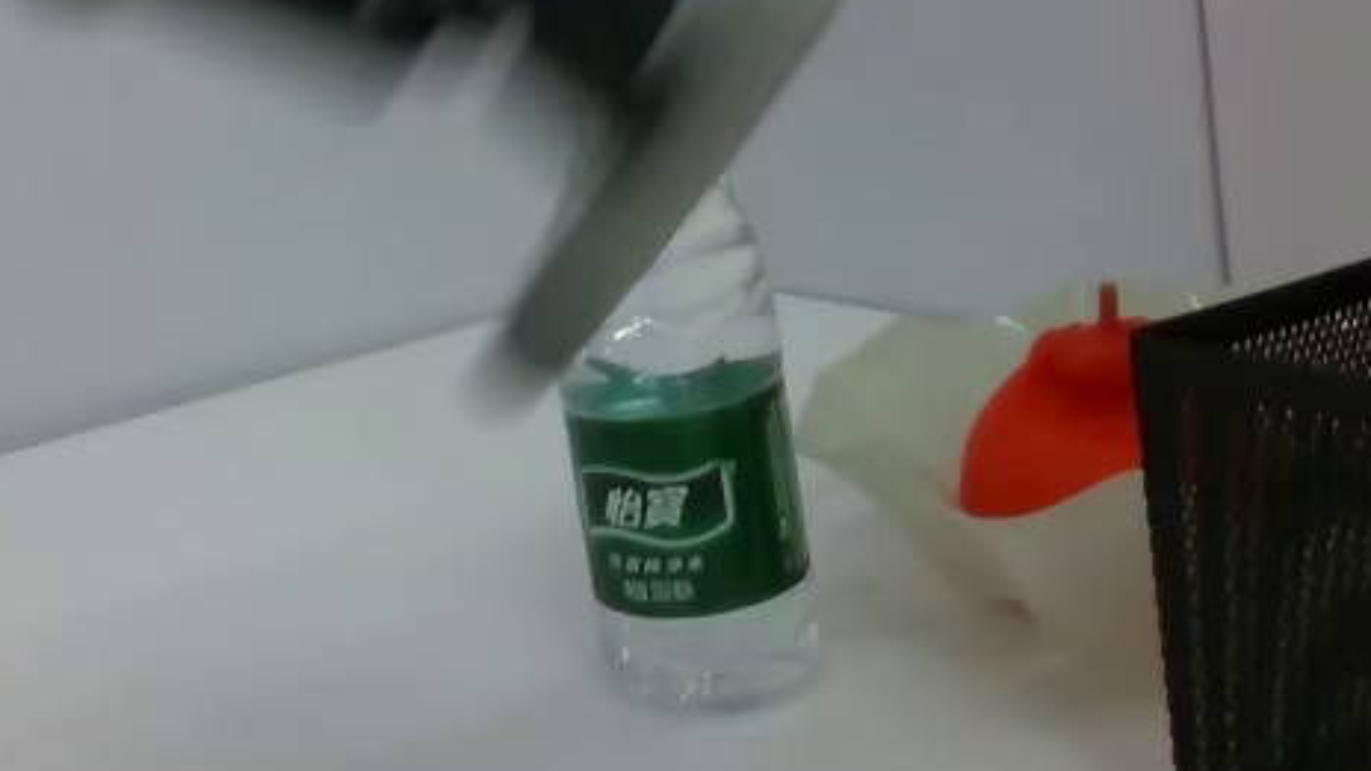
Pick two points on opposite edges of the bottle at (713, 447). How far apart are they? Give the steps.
Real size ≈ 5.6 cm
Endpoints: (574, 466), (790, 437)
Size in the image = √((790 - 574)² + (466 - 437)²) = 218 px
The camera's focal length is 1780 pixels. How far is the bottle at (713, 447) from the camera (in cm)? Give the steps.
Distance from the camera = focal length · real size / size in the image = 1780 · 5.6 / 218 = 45.7 cm
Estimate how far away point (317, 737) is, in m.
0.49
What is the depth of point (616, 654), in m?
0.48
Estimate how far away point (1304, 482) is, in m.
0.32
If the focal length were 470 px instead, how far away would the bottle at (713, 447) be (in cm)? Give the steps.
Distance from the camera = focal length · real size / size in the image = 470 · 5.6 / 218 = 12.1 cm
